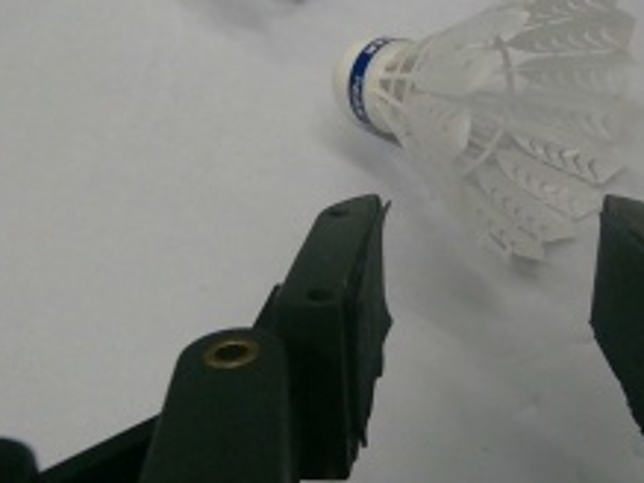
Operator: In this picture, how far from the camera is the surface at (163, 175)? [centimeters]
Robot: Around 20.6 cm.
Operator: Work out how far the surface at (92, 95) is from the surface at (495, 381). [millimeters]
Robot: Around 172 mm.
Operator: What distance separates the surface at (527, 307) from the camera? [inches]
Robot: Around 5.8 in.
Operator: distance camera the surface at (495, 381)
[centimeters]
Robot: Around 14.1 cm.
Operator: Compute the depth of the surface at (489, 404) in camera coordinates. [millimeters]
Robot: Around 139 mm.
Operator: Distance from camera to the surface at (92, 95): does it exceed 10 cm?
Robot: Yes.
